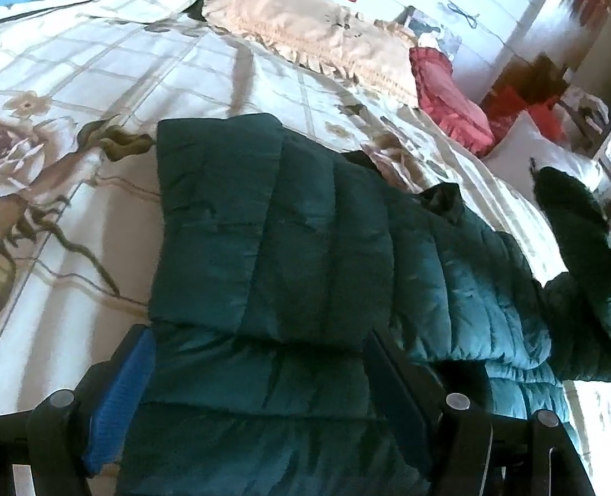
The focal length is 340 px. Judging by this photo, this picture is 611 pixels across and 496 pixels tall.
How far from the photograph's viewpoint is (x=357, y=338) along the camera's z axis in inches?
7.63

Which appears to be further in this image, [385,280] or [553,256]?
[553,256]

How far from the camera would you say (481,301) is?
25.6cm

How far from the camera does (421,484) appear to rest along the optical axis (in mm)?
154

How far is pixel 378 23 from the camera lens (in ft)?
3.328

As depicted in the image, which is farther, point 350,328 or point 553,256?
point 553,256

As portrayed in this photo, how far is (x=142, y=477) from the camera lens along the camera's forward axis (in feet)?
0.363

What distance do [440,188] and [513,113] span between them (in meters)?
1.056

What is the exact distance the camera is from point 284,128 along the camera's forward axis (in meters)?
0.312

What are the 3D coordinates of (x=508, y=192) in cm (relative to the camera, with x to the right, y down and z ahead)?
(50.4, -13.4, 73.2)

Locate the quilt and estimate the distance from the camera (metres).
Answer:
(11, 118), 0.221 metres

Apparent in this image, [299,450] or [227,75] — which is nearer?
[299,450]

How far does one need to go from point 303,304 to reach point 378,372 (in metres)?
0.097

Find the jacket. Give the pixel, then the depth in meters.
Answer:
(291, 307), 0.187 meters

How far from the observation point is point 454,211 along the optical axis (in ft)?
1.234

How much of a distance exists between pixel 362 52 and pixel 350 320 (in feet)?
2.866

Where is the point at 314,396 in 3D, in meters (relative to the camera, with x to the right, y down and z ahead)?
(0.007, 0.077, 0.168)

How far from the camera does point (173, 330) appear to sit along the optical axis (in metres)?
0.159

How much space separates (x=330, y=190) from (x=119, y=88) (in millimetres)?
276
